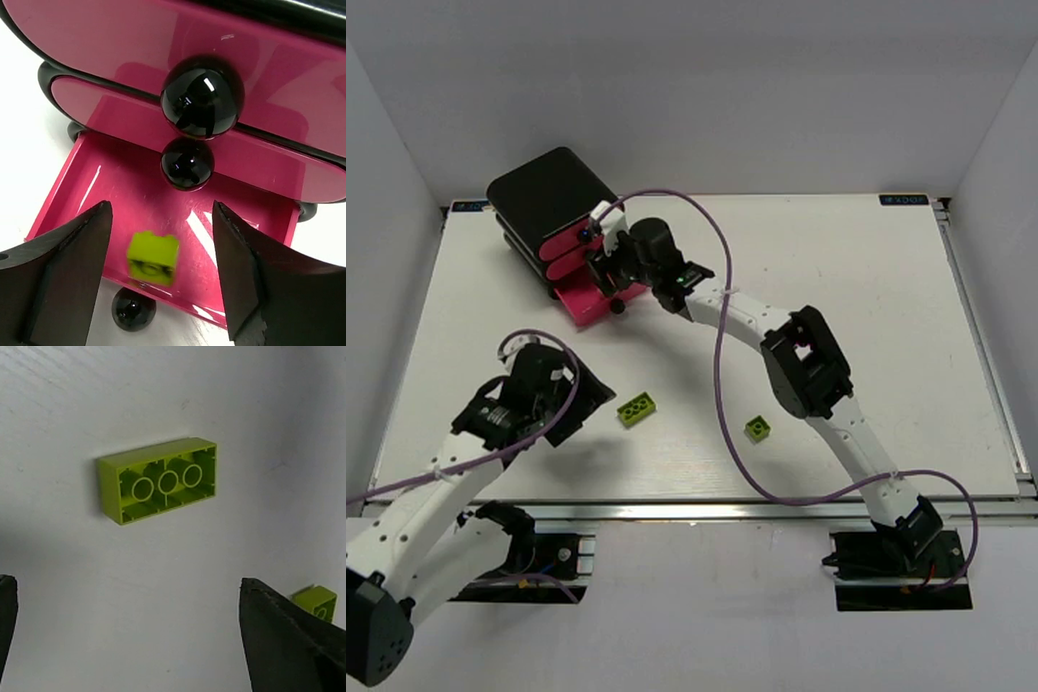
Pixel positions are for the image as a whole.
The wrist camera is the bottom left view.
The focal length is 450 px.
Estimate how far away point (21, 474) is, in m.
0.22
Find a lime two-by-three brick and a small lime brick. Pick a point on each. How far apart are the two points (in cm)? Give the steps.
Lime two-by-three brick: pixel (159, 481), depth ≈ 23.5 cm
Small lime brick: pixel (313, 602), depth ≈ 37.5 cm
Offset in the image plane ≈ 15.9 cm
Depth offset = 37.5 - 23.5 = 14.0 cm
Straight-line distance = √(offset in the image plane² + depth offset²) = √(15.9² + 14.0²) = 21.2 cm
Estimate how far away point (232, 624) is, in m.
0.35
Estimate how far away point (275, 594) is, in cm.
12.2
